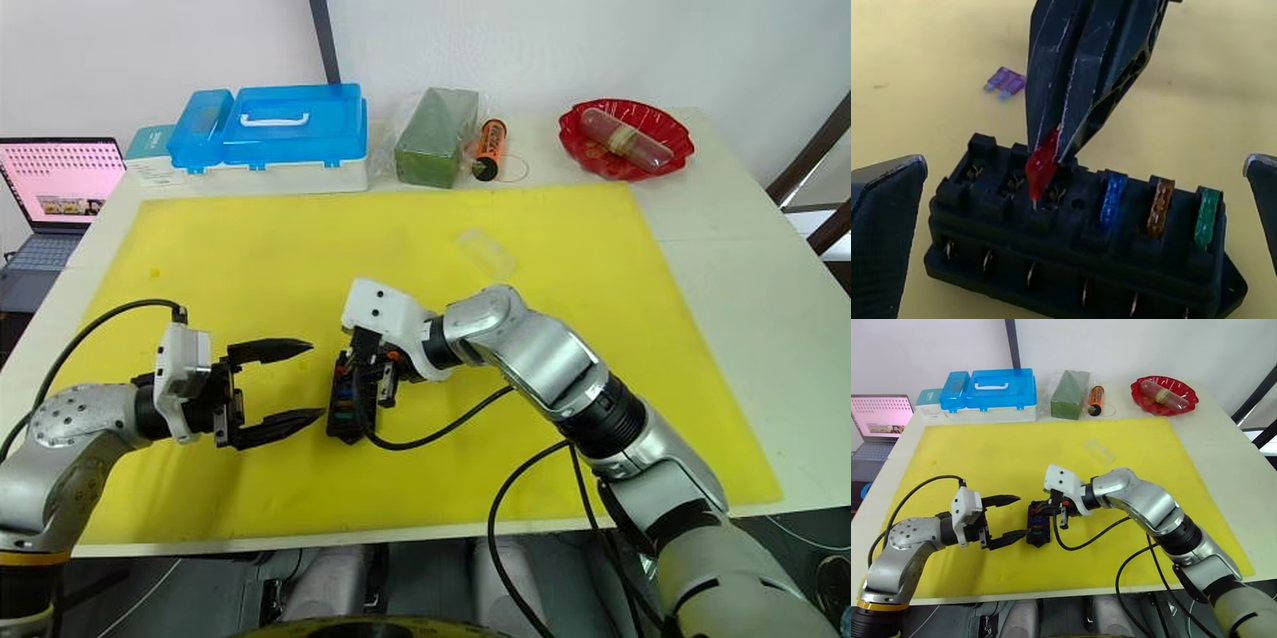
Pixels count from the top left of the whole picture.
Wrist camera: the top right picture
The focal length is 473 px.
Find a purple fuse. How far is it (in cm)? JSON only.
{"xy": [1006, 84], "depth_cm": 24.7}
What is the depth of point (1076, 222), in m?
0.14
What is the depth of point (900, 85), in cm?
24.9
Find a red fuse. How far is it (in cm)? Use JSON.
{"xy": [1040, 169], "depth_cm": 13.5}
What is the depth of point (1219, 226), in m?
0.14
